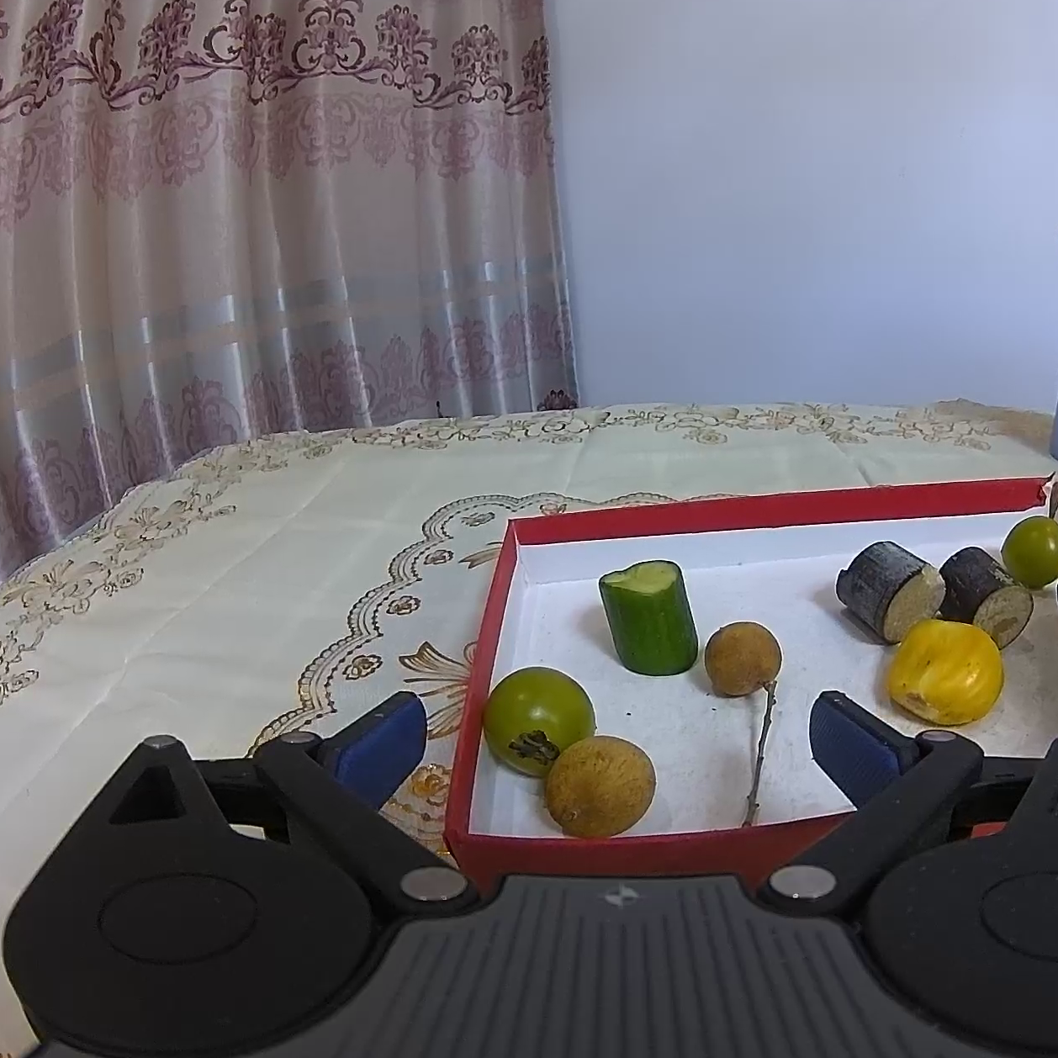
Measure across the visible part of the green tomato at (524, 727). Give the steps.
Real size ~ 3.5 cm
Edge pixels: (494, 758), (574, 680)
Size in the image = sqrt((574 - 494)**2 + (758 - 680)**2) = 112 px
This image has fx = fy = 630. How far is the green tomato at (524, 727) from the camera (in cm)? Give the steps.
Depth = focal length * real size / size in the image = 630 * 3.5 / 112 = 19.7 cm
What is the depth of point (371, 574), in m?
0.332
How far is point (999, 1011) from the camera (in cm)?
3.4
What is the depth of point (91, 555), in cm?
38.2
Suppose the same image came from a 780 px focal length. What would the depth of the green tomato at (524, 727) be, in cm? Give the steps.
Depth = focal length * real size / size in the image = 780 * 3.5 / 112 = 24.4 cm
